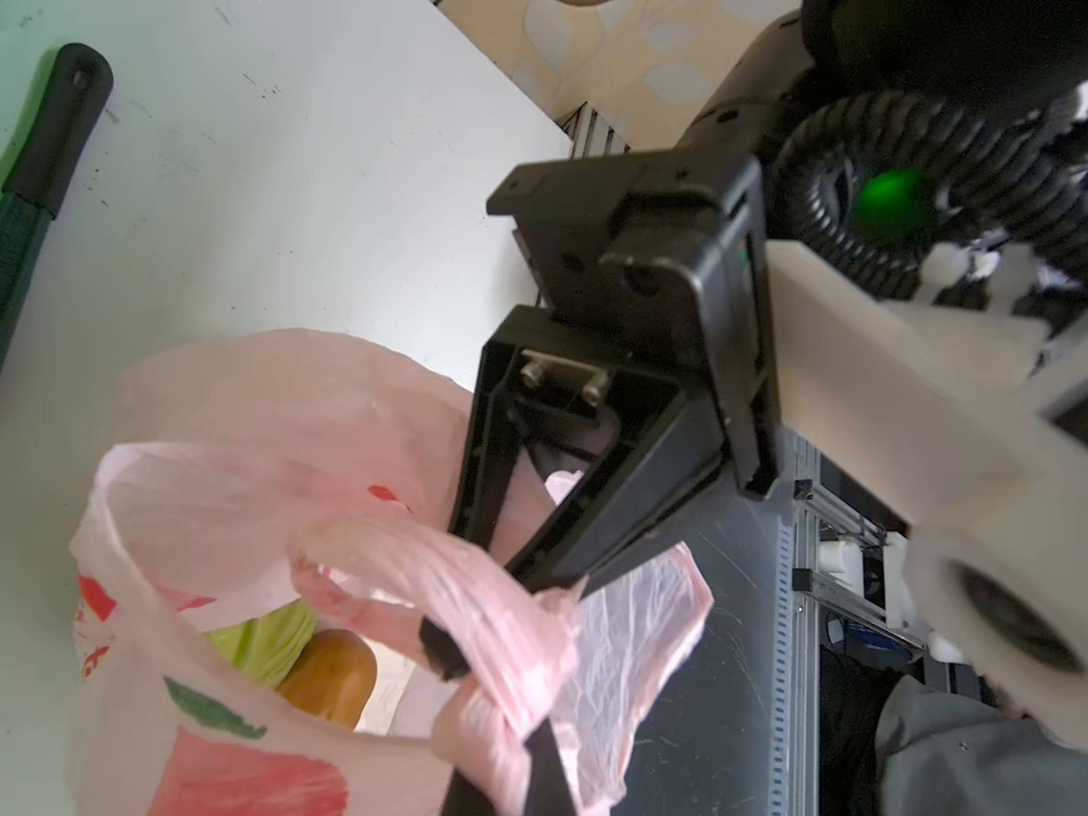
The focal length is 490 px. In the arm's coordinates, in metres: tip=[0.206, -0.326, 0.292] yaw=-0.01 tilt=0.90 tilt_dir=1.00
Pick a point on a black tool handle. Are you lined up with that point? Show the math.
Black tool handle: pixel (80, 81)
Spot straight below the gripper: (282, 638)
Error right in the image ≈ -0.139 m
Error up in the image ≈ 0.304 m
Image right, in the arm's axes = (cos(yaw), sin(yaw)) = (cos(-0.01), sin(-0.01)) = (1.000, -0.010)
Image up, in the arm's axes = (-sin(yaw), cos(yaw)) = (0.010, 1.000)
Move = error right × image right + error up × image up = -0.139 × (1.000, -0.010) + 0.304 × (0.010, 1.000) = (-0.136, 0.305) m
Target = tip + move = (0.206, -0.326) + (-0.136, 0.305) = (0.070, -0.021) m
Distance to move = √((-0.136)² + 0.305²) = 0.334 m
Lined up (within 0.02 m)? 0.334 ≥ 0.02, so no
